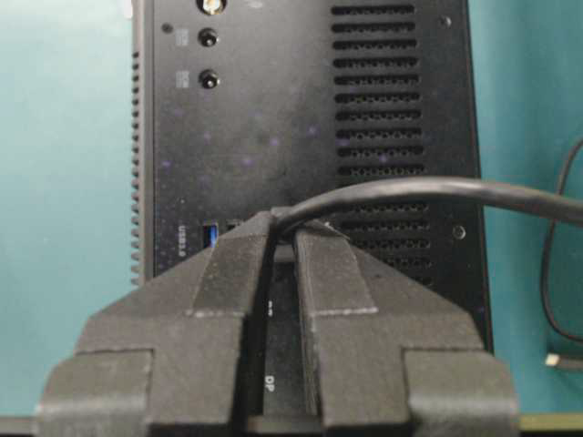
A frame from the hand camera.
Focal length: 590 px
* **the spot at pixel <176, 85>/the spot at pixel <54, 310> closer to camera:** the spot at pixel <176, 85>
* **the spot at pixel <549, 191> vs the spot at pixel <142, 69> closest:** the spot at pixel <142, 69>
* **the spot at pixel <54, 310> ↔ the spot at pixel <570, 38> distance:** 37.6 cm
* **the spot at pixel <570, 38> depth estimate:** 39.2 cm
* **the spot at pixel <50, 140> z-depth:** 37.0 cm
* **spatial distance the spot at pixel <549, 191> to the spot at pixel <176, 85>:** 28.4 cm
